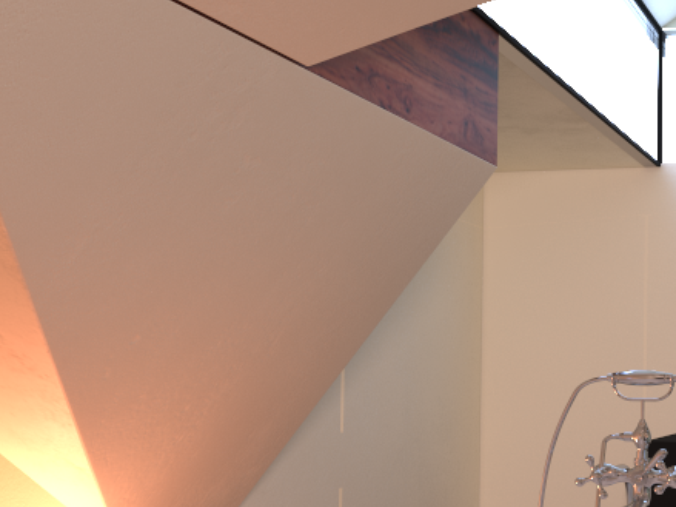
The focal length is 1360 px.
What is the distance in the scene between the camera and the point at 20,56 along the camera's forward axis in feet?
6.29

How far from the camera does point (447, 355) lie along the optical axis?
5.67 meters

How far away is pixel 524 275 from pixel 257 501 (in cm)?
235

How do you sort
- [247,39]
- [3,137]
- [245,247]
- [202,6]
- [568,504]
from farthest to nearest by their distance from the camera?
[568,504]
[245,247]
[247,39]
[202,6]
[3,137]

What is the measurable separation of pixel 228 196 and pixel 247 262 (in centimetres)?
27

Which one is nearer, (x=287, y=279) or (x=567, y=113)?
(x=287, y=279)

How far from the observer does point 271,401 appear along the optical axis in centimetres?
348

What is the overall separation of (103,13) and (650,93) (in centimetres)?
428

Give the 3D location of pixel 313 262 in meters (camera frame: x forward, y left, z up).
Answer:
(3.10, 0.05, -0.02)

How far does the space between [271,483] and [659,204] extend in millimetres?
2504

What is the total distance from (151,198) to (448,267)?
11.1 ft

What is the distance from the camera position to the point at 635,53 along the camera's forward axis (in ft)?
18.4

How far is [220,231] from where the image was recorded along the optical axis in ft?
8.77

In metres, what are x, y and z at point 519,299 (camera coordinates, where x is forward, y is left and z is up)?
(6.06, -0.81, -0.21)

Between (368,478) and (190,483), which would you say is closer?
(190,483)

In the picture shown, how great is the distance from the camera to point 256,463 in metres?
3.70

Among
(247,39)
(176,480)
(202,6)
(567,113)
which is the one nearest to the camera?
(202,6)

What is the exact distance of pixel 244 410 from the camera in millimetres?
3376

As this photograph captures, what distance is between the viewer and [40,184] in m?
2.14

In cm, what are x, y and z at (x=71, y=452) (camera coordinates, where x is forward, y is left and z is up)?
(288, 55, -41)

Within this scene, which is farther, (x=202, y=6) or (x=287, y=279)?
(x=287, y=279)

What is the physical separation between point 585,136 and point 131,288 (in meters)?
2.98

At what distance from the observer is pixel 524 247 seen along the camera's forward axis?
19.9 ft
